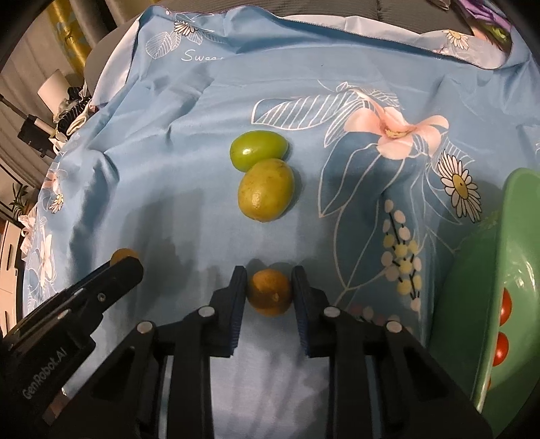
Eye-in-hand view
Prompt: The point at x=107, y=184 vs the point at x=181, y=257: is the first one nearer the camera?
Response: Nope

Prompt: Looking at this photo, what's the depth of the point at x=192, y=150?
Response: Roughly 17.9 centimetres

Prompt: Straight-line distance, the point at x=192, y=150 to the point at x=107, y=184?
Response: Roughly 11.8 centimetres

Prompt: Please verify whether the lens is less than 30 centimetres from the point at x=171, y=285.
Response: Yep

